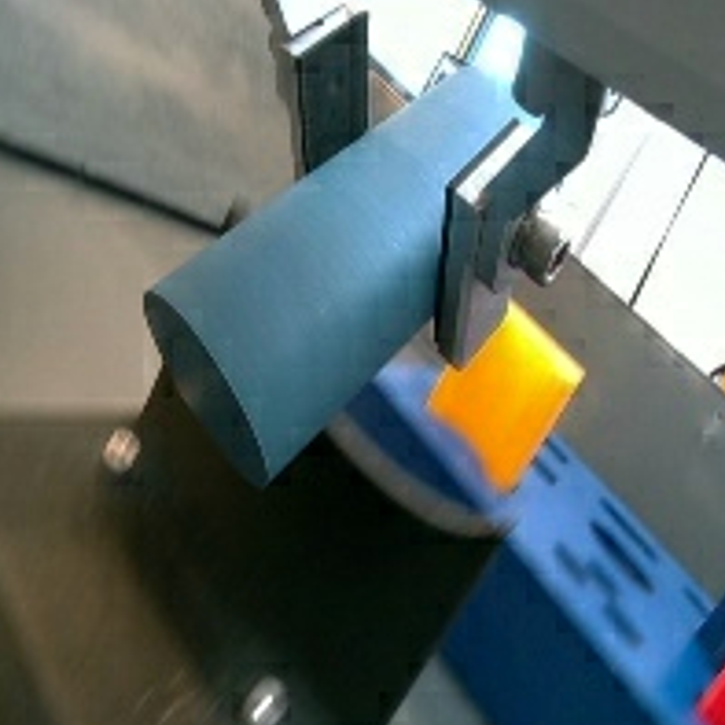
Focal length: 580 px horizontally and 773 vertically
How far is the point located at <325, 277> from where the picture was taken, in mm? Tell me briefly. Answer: 110mm from the camera.
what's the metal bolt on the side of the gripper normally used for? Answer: it's normally used to fasten parts together.
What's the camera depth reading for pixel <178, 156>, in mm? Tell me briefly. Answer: 397mm.
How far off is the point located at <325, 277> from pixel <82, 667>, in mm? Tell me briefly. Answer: ~88mm
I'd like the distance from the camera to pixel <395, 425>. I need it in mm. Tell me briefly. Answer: I'd say 251mm.
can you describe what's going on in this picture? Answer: a dark gripper is holding a smooth blue-grey cylinder at an angle, close to the camera. behind it there's a bright orange piece and a blue object with slots cut in it, and a dark surface with shiny metal fasteners is in the foreground.
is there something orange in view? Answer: yes, there's a bright orange piece just behind the gripper.
